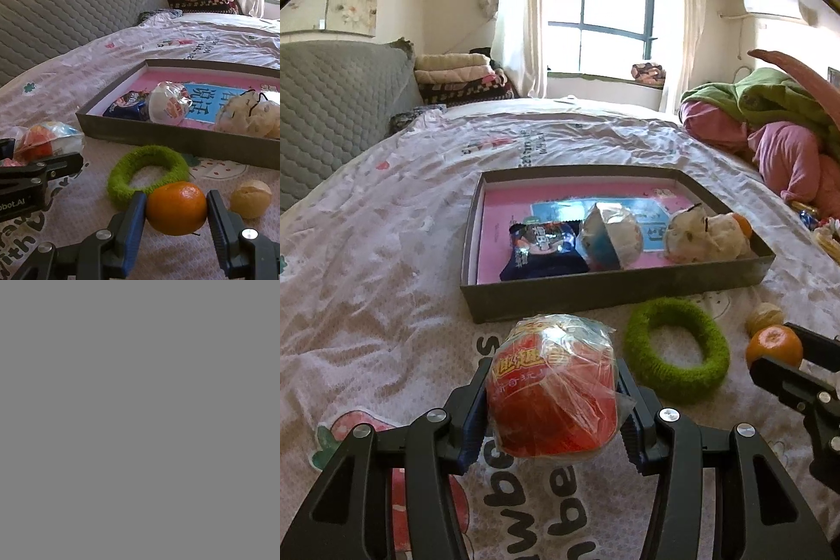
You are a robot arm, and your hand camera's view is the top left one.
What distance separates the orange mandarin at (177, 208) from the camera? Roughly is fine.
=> 10 cm.
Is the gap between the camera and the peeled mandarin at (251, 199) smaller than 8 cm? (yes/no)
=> No.
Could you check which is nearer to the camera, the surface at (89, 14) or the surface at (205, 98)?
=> The surface at (205, 98).
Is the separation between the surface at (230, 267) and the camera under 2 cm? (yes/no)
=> No.
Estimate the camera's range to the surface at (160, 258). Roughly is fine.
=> 13 cm.
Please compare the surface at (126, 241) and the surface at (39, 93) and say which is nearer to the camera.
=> The surface at (126, 241).
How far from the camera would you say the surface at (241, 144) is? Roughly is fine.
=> 18 cm.
